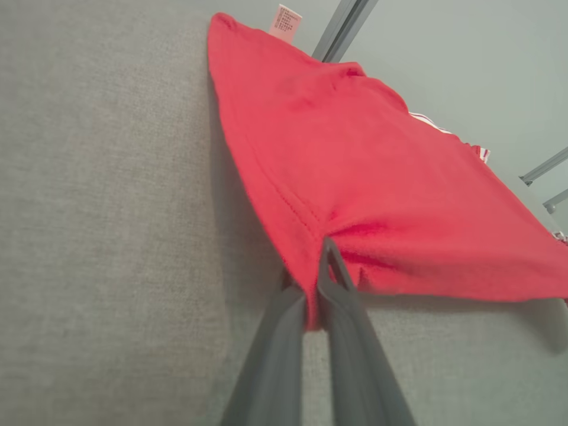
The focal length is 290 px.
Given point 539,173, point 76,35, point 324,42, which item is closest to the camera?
point 76,35

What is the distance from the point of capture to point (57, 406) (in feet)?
0.34

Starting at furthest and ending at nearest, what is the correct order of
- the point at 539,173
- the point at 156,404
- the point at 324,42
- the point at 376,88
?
the point at 539,173, the point at 324,42, the point at 376,88, the point at 156,404

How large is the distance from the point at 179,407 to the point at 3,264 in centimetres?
8.3

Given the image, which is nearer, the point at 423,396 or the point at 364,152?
the point at 423,396

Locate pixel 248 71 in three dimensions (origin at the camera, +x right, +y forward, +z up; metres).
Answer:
(-0.029, 0.241, 0.115)

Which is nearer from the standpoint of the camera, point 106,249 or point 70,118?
point 106,249

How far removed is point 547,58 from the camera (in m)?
0.68

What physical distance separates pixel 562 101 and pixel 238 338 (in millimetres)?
1171

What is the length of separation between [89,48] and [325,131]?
0.533 feet

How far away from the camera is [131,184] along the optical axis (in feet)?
0.49

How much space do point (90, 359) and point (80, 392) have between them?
11mm

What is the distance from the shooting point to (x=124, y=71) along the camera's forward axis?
0.628ft

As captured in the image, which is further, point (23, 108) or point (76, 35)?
point (76, 35)

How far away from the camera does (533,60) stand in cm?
68.0

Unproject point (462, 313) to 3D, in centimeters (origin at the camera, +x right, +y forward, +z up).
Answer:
(13.5, 21.0, -7.7)

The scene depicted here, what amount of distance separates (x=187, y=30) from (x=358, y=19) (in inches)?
19.01

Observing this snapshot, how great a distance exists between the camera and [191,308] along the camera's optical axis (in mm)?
134

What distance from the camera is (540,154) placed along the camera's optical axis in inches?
39.05

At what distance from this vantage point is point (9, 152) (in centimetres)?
13.6

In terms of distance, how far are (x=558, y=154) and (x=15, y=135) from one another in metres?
1.46

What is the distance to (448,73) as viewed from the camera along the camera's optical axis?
70.9 centimetres

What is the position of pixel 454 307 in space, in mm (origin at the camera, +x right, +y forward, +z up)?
(127, 208, -72)
